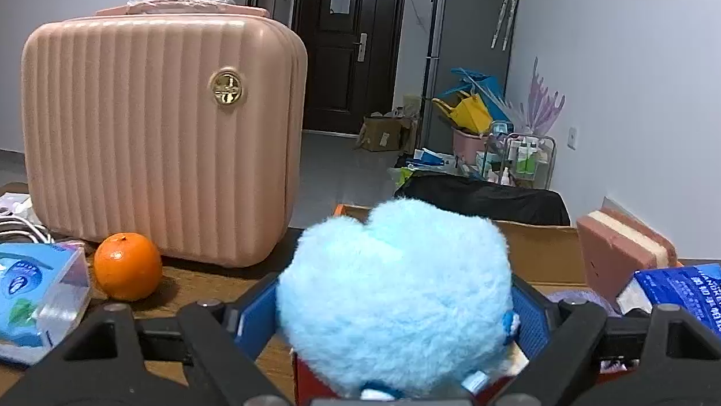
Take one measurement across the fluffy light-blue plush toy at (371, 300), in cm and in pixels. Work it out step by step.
Actual size ~ 6.7 cm
Edge pixels: (276, 307), (513, 292)
Size in the image = sqrt((513 - 276)**2 + (307 - 292)**2) = 237 px
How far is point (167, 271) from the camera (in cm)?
37.1
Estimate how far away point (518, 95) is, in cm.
257.9
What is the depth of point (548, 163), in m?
1.927
